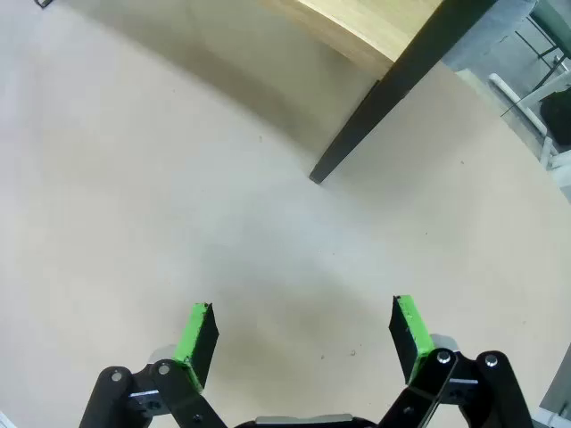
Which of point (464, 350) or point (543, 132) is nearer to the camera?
point (464, 350)

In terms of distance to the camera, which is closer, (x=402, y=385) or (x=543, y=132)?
(x=402, y=385)

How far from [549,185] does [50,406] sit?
1.931 ft

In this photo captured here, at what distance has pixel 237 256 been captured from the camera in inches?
9.66

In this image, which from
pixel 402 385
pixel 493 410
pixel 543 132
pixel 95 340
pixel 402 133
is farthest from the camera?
pixel 543 132

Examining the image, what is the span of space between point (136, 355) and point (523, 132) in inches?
64.76

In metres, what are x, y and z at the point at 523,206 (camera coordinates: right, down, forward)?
(0.261, -0.016, 0.285)

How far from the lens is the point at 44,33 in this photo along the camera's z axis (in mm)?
246

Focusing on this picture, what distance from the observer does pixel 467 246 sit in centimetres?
27.1

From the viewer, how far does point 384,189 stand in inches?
10.49

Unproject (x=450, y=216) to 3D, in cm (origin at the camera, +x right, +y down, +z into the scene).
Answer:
(15.2, -0.5, 27.1)

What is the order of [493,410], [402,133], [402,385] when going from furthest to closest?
[402,133], [402,385], [493,410]

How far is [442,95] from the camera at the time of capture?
11.33 inches

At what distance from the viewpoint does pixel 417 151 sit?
27.5cm

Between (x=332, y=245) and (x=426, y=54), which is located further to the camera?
(x=332, y=245)

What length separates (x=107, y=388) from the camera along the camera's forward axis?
0.263 ft

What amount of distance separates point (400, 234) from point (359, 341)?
9.7 cm

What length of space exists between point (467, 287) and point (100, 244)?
32.7 cm

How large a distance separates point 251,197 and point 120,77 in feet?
0.560

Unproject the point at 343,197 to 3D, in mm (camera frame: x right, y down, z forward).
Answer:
(48, -20, 261)

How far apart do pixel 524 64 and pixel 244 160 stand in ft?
6.413

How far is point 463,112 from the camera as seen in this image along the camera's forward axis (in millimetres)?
288

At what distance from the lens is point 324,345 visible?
244mm
